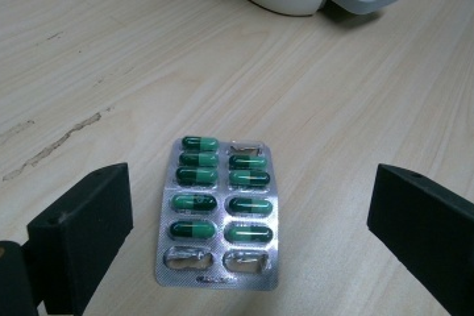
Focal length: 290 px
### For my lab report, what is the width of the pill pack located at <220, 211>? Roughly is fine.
About 6 cm.

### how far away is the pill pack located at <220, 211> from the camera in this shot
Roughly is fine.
About 14 cm.

